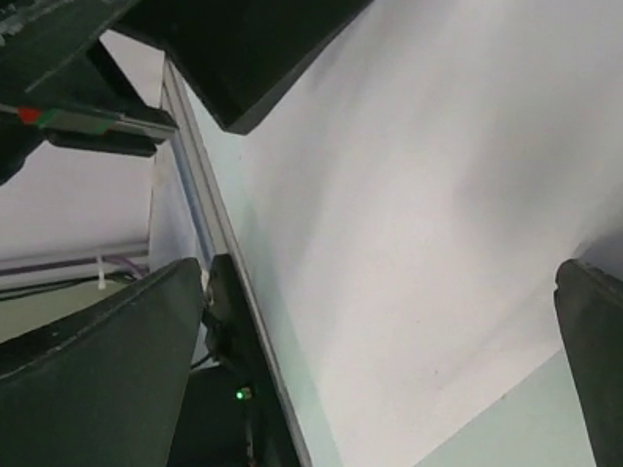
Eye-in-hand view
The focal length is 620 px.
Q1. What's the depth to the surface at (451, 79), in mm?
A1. 177mm

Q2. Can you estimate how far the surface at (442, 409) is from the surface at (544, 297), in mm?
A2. 66mm

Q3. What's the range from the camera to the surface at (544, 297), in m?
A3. 0.154m

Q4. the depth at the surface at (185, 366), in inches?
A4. 5.6in

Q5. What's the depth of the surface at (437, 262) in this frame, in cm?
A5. 19.6cm

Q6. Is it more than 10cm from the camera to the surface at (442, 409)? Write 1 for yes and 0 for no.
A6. 1

